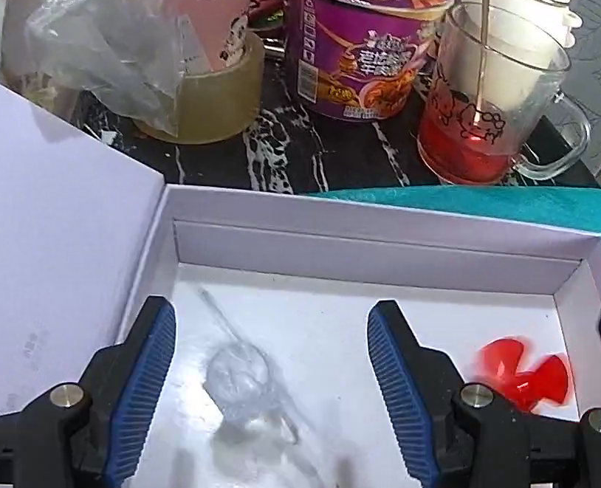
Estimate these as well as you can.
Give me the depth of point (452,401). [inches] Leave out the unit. 3.2
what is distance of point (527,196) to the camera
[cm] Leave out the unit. 28.7
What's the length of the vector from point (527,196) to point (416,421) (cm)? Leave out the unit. 25.5
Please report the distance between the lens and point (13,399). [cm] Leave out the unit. 10.7
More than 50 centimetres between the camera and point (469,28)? No.
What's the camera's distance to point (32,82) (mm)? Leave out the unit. 184
